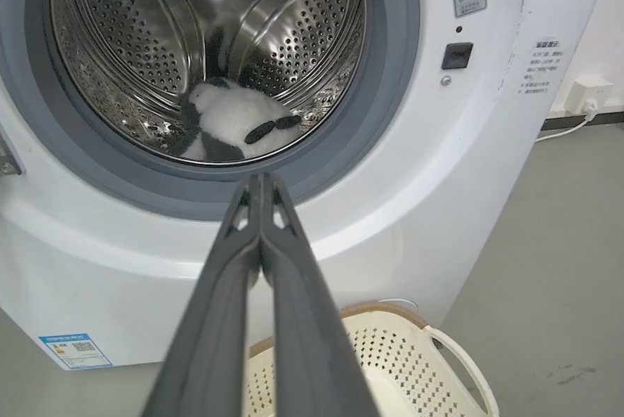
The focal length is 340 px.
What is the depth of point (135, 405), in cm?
51.6
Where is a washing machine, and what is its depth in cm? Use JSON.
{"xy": [45, 26], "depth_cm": 28.4}
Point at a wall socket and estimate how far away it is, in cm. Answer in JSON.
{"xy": [589, 87], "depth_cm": 88.9}
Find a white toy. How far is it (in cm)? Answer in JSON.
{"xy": [248, 126], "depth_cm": 50.1}
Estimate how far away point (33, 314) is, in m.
0.434
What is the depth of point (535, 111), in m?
0.303
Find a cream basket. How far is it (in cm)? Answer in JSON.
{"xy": [420, 393], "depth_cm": 46.0}
